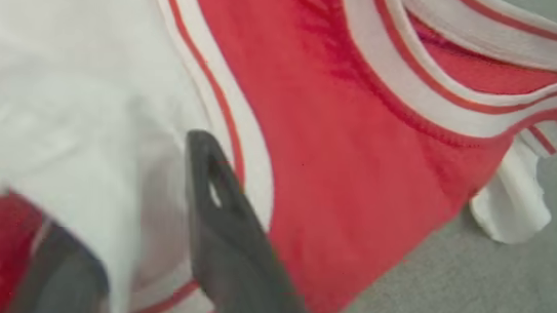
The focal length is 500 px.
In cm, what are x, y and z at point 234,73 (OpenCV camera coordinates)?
(-1.3, -2.5, 15.1)

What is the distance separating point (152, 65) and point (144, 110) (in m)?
0.02

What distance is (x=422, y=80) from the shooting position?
0.20 m

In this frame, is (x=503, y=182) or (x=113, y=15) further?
(x=503, y=182)

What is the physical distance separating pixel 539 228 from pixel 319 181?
0.14 m

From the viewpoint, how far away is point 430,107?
0.20 m

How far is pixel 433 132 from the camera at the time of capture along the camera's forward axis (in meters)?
0.21

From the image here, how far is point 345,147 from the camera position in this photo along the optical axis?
0.566 feet

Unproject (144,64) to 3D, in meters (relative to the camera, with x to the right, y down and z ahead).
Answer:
(-0.036, -0.026, 0.134)

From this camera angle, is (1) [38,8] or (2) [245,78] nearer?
(1) [38,8]

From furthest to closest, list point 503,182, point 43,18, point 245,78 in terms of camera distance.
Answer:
point 503,182 → point 245,78 → point 43,18

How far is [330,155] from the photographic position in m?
0.17

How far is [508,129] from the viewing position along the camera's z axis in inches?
9.17

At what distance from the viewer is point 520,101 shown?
23.4 centimetres

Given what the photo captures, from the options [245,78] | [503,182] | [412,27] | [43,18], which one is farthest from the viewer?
[503,182]

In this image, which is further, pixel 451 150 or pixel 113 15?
pixel 451 150

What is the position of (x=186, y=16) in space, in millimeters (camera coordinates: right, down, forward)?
(-27, -42, 147)

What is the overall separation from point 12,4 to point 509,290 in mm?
237

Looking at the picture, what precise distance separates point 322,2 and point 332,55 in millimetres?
19

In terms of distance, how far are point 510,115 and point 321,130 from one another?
0.333 ft

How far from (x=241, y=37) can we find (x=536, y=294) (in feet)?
0.64

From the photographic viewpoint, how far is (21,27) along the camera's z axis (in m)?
0.12

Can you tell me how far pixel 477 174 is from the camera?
0.719ft
